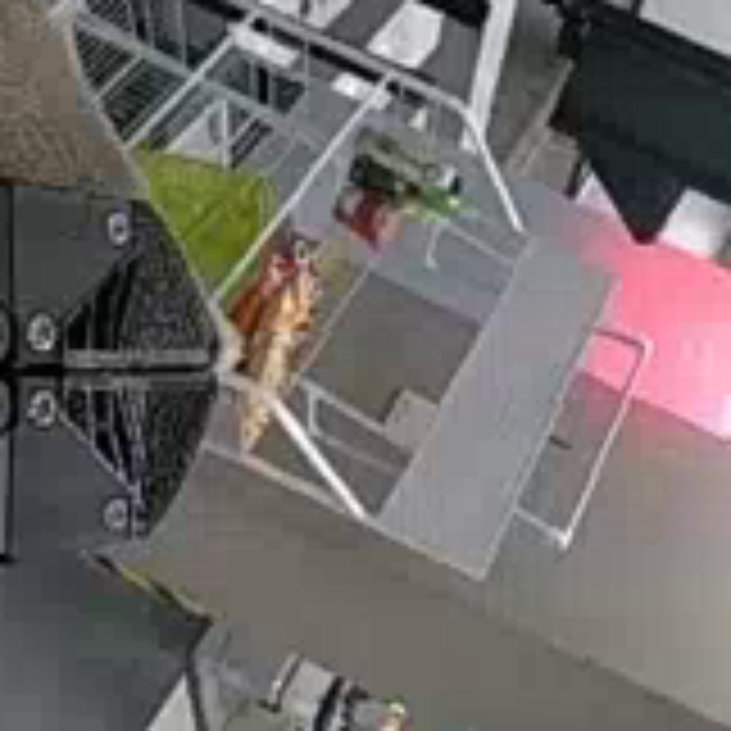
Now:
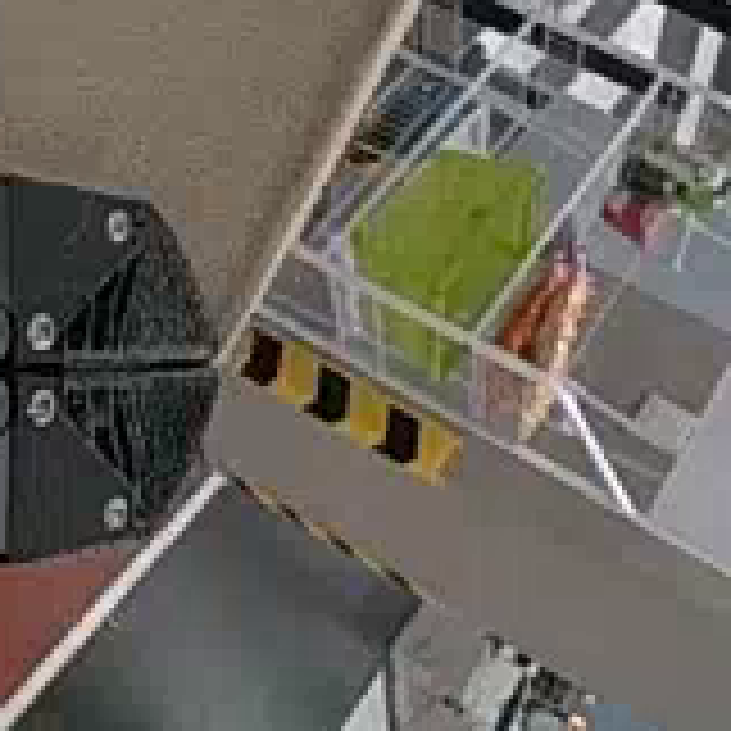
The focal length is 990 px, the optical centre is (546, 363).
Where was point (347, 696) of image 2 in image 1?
[147, 707]
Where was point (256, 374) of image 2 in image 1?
out of view
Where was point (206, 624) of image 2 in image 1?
out of view
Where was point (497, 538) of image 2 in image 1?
[252, 543]
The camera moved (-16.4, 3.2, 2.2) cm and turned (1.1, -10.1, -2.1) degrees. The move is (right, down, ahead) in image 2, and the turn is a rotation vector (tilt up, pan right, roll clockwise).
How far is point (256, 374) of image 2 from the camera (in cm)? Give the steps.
Same point in image 1: out of view, so can't triangulate
Depth: about 226.8 cm
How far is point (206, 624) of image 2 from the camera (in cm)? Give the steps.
Same point in image 1: out of view, so can't triangulate
Depth: about 350.4 cm
